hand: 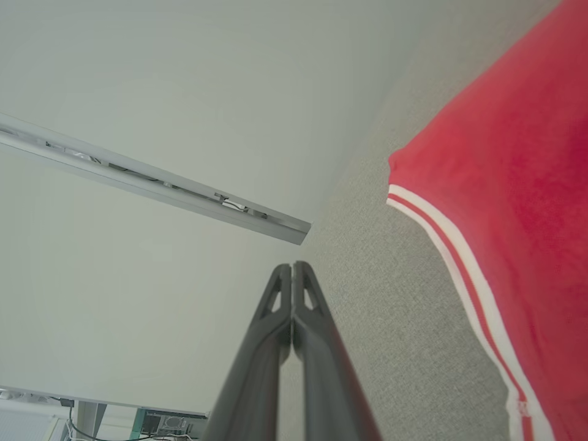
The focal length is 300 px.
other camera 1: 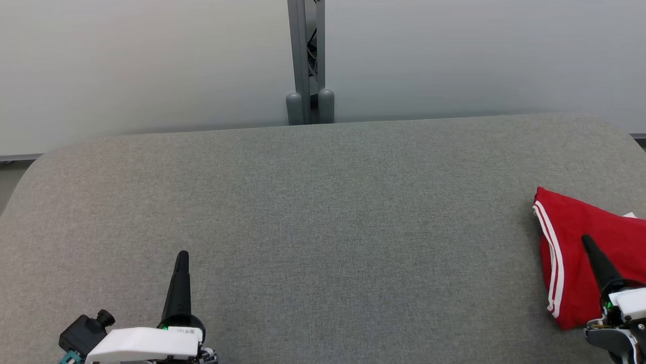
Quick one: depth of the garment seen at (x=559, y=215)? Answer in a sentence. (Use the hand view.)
The camera is separated from the garment seen at (x=559, y=215) by 4.5 in.
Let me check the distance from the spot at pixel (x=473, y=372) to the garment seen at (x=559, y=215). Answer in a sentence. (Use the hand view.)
The distance separating the spot at pixel (x=473, y=372) and the garment seen at (x=559, y=215) is roughly 3.7 in.
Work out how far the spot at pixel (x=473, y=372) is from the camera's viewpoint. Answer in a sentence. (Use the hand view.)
The depth at the spot at pixel (x=473, y=372) is 6.1 in.
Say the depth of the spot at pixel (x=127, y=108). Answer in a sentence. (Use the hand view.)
The estimated depth of the spot at pixel (x=127, y=108) from the camera is 24.5 in.
